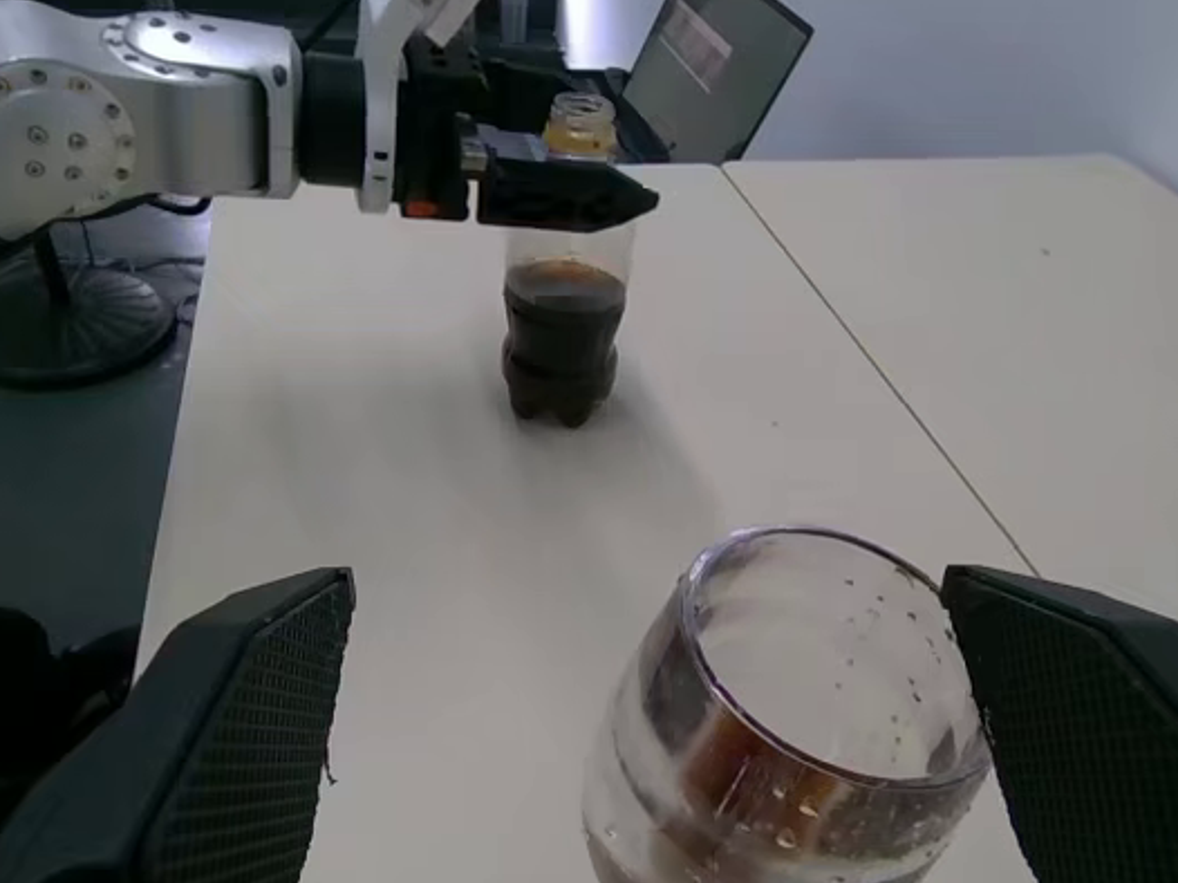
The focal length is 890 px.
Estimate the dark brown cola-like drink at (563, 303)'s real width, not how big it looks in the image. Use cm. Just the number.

5

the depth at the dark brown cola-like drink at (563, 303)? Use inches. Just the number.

16

